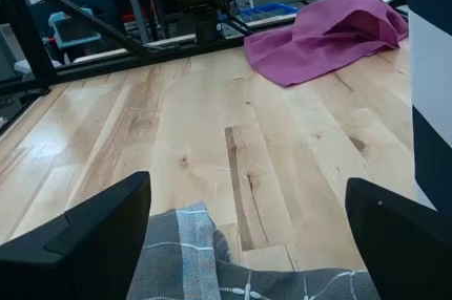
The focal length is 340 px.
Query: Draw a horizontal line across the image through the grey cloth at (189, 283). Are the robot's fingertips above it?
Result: Yes.
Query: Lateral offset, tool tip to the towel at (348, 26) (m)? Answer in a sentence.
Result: The side-to-side move that centers the gripper on the towel at (348, 26) is 0.175 meters to the right.
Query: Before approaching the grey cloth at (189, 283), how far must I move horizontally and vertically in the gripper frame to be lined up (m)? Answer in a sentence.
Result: Move the gripper 0.027 meters to the left and 0.094 meters down.
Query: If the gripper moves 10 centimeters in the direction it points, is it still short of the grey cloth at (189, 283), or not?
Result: no
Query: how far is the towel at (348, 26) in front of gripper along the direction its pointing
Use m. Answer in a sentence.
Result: Projected onto the approach axis, the distance from the fingertips to the towel at (348, 26) comes to 0.411 meters.
